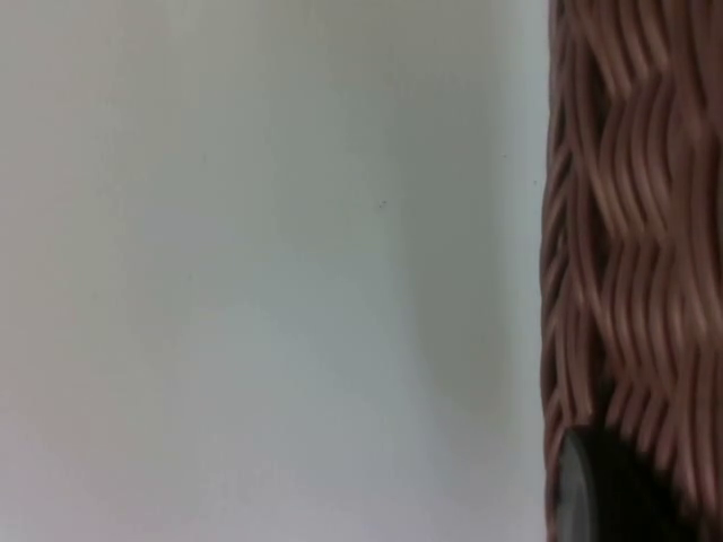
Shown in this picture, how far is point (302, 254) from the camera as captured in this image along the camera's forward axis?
0.255 metres

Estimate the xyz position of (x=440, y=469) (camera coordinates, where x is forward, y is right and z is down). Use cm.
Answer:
(28.8, 3.1, 7.7)

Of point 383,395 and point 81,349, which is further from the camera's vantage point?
point 383,395

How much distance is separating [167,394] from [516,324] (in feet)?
0.493

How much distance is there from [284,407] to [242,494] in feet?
0.110

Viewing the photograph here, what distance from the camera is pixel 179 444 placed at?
0.237 metres

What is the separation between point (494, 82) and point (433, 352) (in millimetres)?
117

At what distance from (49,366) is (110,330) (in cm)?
2.1

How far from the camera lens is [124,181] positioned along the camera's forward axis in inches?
8.90

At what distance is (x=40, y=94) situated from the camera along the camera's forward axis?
21.4 centimetres

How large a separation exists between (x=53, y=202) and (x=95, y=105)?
0.034 m

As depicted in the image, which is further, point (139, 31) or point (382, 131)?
point (382, 131)

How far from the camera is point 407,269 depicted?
27.6 centimetres

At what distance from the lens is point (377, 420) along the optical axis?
27.3 cm

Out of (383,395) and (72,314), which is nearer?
(72,314)

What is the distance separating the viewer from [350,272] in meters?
0.264

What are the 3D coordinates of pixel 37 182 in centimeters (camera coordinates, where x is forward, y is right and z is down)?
(21.4, -10.1, -3.1)

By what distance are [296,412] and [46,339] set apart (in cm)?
8.9

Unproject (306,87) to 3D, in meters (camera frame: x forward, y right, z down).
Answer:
(0.254, -0.022, -0.072)

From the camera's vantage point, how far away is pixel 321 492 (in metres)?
0.262

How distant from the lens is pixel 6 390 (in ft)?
0.697
